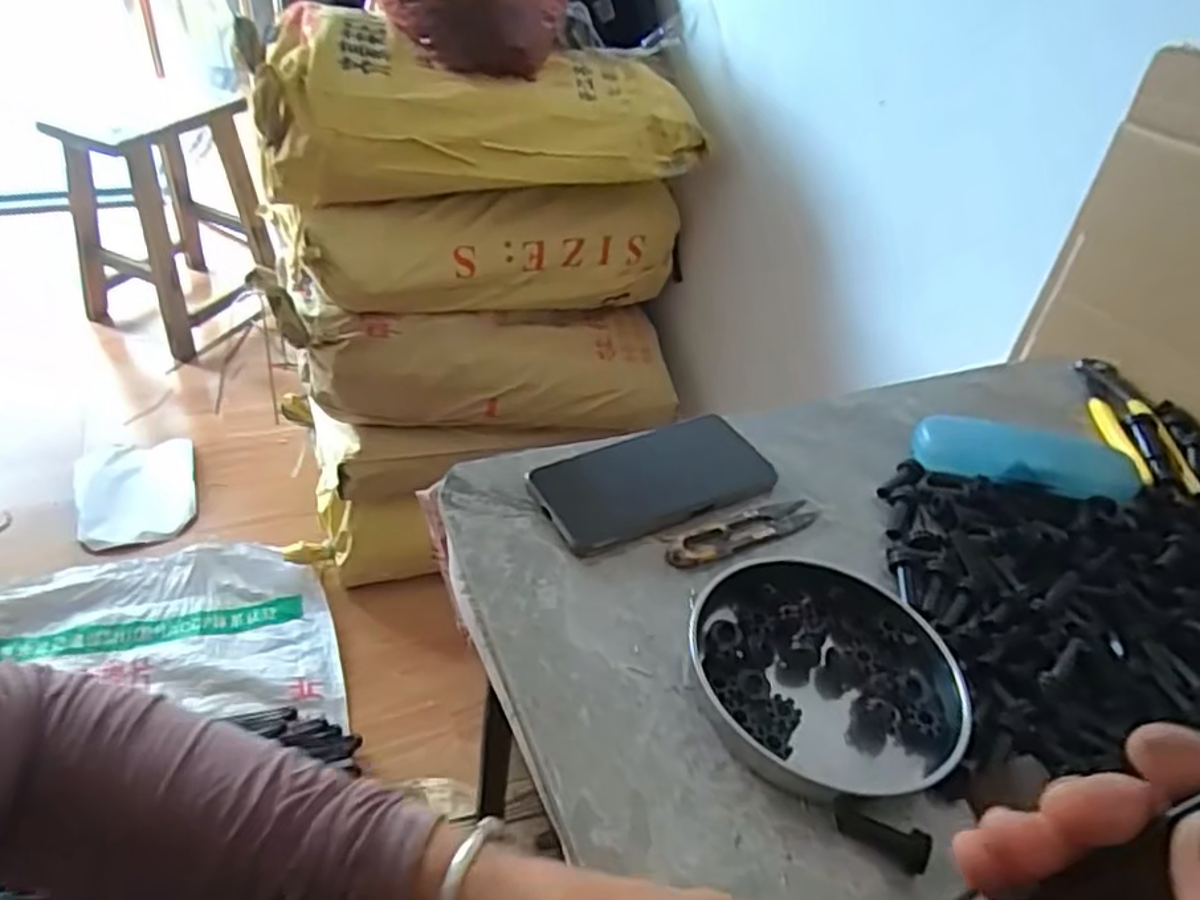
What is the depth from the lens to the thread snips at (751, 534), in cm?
50.0
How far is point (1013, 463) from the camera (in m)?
0.546
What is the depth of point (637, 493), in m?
0.521
